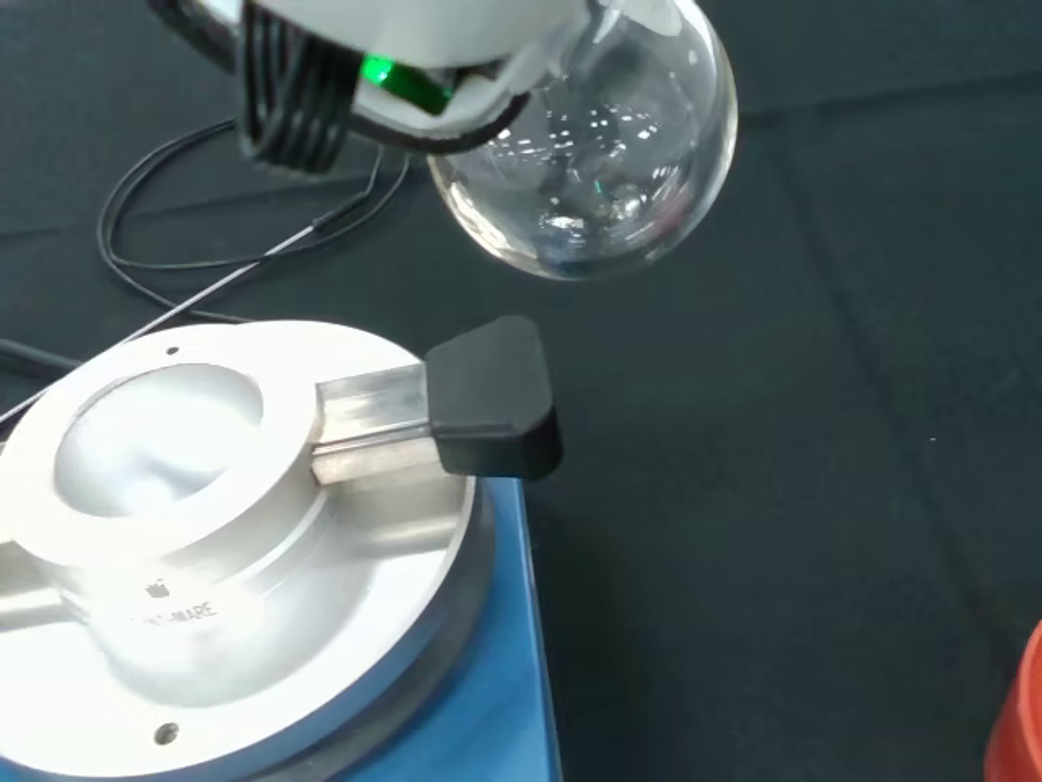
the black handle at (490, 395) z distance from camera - 24 centimetres.
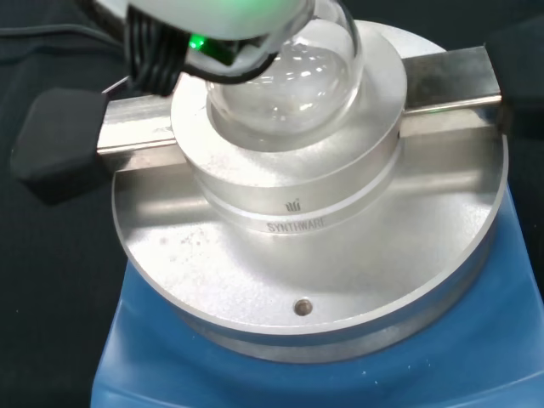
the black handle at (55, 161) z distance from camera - 18 centimetres.
